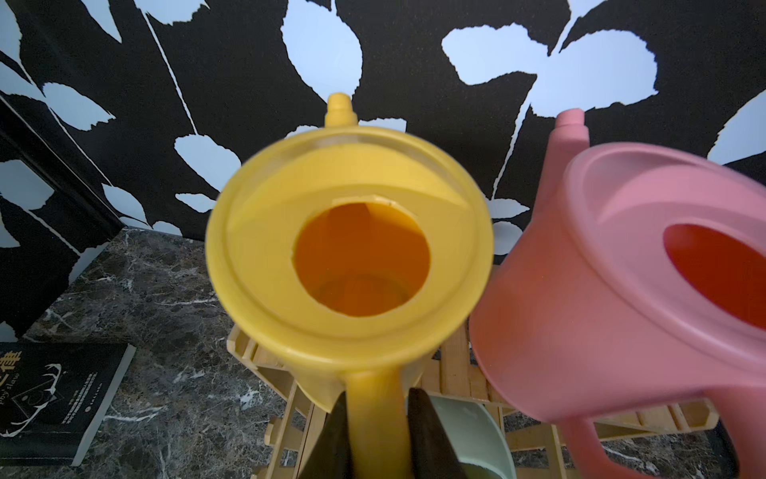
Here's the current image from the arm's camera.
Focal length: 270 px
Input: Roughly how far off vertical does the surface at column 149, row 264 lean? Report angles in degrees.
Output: ~90 degrees.
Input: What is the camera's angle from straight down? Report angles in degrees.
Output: ~39 degrees.
